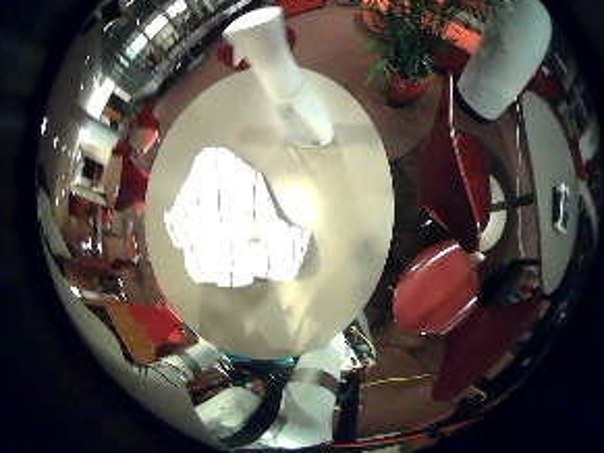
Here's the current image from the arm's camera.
What is the range offset of point [399, 109] behind point [229, 198]?
57.7 cm.

